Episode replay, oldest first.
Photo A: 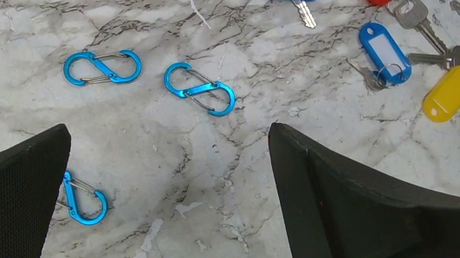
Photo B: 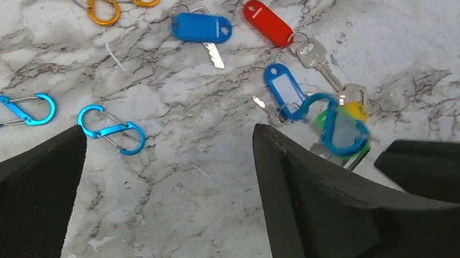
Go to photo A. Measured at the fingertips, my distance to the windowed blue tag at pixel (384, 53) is 7.1 inches.
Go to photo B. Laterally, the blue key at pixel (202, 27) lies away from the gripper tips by 0.8 inches right.
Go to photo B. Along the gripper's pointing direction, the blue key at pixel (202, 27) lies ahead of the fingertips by 4.9 inches.
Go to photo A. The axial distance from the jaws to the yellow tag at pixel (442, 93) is 2.7 inches.
